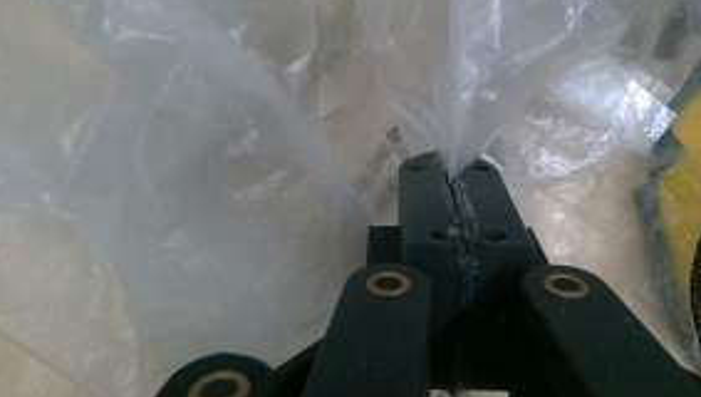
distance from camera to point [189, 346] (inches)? 4.3
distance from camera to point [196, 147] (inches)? 5.0
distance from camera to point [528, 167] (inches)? 4.7
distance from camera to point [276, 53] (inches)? 5.4
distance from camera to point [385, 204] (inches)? 5.2
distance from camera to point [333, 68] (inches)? 5.4
